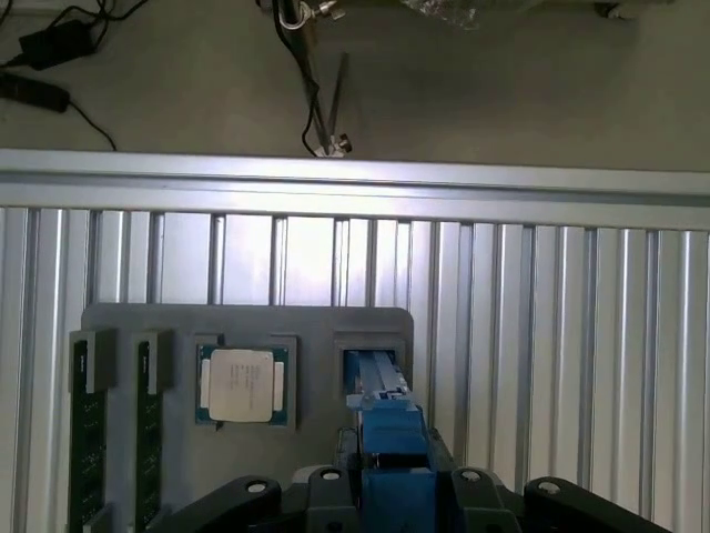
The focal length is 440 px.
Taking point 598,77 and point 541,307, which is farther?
point 598,77

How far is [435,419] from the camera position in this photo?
0.897ft

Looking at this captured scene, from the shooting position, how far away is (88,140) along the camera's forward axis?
3.740 feet

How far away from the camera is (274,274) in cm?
27.9

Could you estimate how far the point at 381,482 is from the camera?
10.7 centimetres

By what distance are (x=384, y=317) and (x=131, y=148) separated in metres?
1.12

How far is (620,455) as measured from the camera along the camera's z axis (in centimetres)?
27.3

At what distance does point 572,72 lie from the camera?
46.15 inches

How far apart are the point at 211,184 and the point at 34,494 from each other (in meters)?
0.23

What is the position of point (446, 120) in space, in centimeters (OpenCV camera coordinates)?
(24.5, -40.1, 115.4)

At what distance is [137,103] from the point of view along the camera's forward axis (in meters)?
1.15

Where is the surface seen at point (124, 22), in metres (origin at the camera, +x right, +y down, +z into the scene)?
(-0.616, -0.668, 1.158)

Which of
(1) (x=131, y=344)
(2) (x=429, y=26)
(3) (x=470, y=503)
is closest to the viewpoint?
(3) (x=470, y=503)

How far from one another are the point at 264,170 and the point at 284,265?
0.06 meters

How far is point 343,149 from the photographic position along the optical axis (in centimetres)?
77.3

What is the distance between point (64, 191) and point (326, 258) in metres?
0.17

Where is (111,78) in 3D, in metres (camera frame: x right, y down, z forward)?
(-0.645, -0.514, 1.149)

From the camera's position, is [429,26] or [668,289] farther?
[429,26]

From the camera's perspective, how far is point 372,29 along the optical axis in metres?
1.17

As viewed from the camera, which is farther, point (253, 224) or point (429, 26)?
point (429, 26)

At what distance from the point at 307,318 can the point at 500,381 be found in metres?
0.13

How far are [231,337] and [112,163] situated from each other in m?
0.14

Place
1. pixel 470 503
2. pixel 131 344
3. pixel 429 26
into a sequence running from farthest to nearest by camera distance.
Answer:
pixel 429 26 → pixel 131 344 → pixel 470 503
